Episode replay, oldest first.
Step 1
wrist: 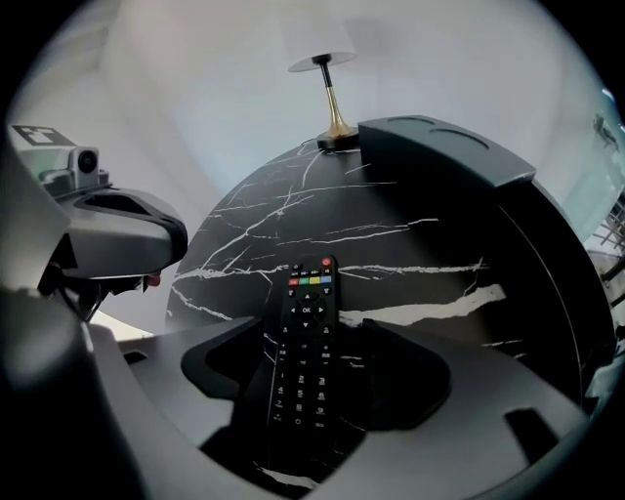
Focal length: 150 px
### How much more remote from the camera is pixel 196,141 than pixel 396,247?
Roughly 40.4 cm.

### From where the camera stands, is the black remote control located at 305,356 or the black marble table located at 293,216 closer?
The black remote control.

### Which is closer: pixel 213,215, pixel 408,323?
Pixel 408,323.

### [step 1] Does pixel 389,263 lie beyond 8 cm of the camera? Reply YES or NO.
YES.

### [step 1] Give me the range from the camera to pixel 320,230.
Roughly 16.8 cm.

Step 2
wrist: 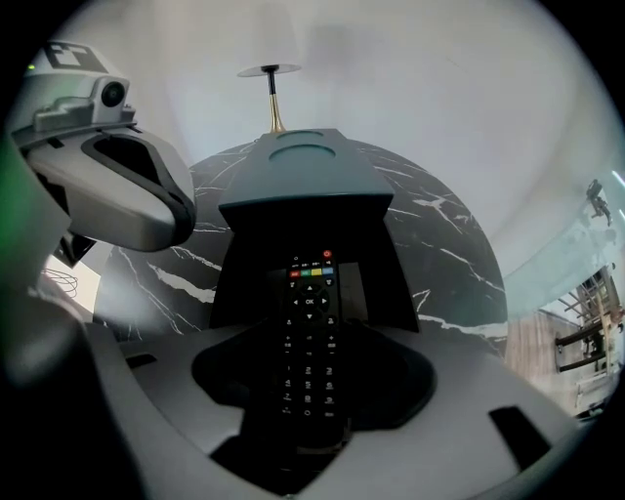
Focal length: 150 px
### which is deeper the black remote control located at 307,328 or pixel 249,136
Pixel 249,136.

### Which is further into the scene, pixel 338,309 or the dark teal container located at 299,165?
The dark teal container located at 299,165.

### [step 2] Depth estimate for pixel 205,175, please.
Roughly 30.8 cm.

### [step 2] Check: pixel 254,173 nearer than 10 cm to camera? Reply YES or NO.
NO.

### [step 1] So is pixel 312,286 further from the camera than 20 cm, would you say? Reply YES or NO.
NO.

